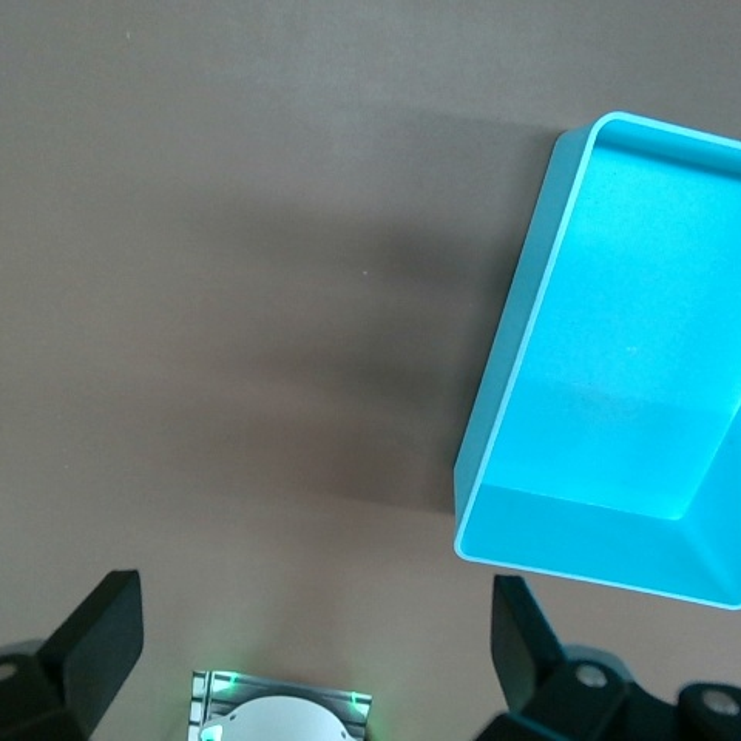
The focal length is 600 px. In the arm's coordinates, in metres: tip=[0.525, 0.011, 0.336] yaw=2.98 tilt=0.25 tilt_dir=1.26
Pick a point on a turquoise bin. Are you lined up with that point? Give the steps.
Turquoise bin: at (658, 431)
Where the gripper would land: (358, 298)
Error right in the image ≈ 0.259 m
Error up in the image ≈ -0.119 m
Image right, in the arm's axes = (cos(yaw), sin(yaw)) = (cos(2.98), sin(2.98)) = (-0.987, 0.161)
Image up, in the arm's axes = (-sin(yaw), cos(yaw)) = (-0.161, -0.987)
Move = error right × image right + error up × image up = 0.259 × (-0.987, 0.161) + (-0.119) × (-0.161, -0.987) = (-0.236, 0.159) m
Target = tip + move = (0.525, 0.011) + (-0.236, 0.159) = (0.289, 0.170) m
Length of the move = √((-0.236)² + 0.159²) = 0.285 m
Lined up (within 0.02 m)? 0.285 ≥ 0.02, so no
